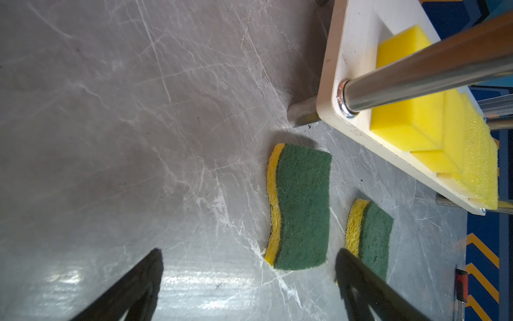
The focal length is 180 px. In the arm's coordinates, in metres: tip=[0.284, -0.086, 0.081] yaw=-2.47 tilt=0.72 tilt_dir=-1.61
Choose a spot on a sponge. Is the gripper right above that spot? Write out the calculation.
Sponge: at (300, 166)
Where the gripper would land: (207, 224)
Gap right in the picture ~ 0.086 m
Gap up in the picture ~ 0.047 m
Picture right, in the arm's axes = (cos(yaw), sin(yaw)) = (cos(-2.47), sin(-2.47)) = (-0.783, -0.622)
Picture up, in the arm's axes = (-sin(yaw), cos(yaw)) = (0.622, -0.783)
Move = gap right * picture right + gap up * picture up = 0.086 * (-0.783, -0.622) + 0.047 * (0.622, -0.783) = (-0.038, -0.090) m
Goal = tip + move = (0.284, -0.086) + (-0.038, -0.090) = (0.246, -0.176) m
Distance to move = sqrt((-0.038)**2 + (-0.090)**2) = 0.098 m
Lined up (within 0.02 m)? 0.098 >= 0.02, so no
